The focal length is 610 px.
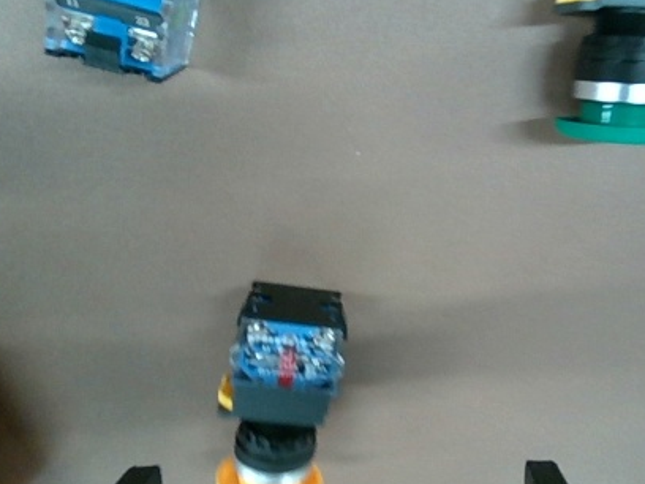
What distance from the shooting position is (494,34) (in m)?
0.19

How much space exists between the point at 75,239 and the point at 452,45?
0.14 metres

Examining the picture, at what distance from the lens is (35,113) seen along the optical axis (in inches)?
7.90

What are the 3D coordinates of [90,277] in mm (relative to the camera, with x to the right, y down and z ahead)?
(-80, 12, 221)

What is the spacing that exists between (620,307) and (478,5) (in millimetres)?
125

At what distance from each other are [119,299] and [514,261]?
0.14m

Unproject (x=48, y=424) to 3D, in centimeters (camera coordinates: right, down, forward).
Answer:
(-10.4, 7.0, 24.4)

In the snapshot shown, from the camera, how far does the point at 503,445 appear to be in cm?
24.8

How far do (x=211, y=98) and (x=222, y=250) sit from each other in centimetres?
5.2

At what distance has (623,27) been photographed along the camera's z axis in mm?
167

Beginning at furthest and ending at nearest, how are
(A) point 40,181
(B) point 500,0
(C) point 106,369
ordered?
(C) point 106,369, (A) point 40,181, (B) point 500,0

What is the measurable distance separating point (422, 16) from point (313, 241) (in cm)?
8.2

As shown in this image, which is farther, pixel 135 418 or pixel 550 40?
pixel 135 418

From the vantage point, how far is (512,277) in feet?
0.72

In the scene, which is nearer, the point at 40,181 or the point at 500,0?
the point at 500,0

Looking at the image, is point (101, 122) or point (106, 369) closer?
point (101, 122)

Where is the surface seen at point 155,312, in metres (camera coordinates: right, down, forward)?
(-0.059, 0.025, 0.227)

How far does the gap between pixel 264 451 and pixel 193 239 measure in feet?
0.25

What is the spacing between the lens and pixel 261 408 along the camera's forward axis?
0.21 metres

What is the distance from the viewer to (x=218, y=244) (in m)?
0.22

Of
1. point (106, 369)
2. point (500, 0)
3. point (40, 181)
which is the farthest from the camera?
point (106, 369)

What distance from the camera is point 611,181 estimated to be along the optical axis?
206 millimetres

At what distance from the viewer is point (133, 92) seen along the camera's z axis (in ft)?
0.65
